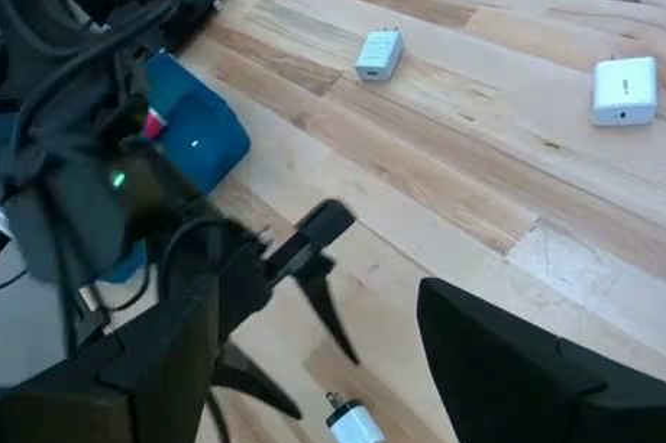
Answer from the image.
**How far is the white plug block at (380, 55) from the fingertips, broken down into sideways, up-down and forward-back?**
right: 9.8 cm, up: 4.0 cm, forward: 42.2 cm

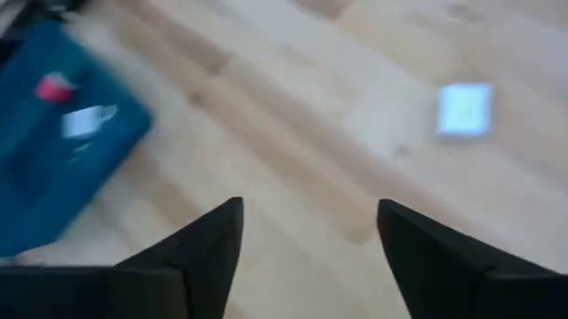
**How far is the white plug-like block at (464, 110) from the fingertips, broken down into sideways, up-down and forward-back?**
right: 15.3 cm, up: 0.8 cm, forward: 16.4 cm

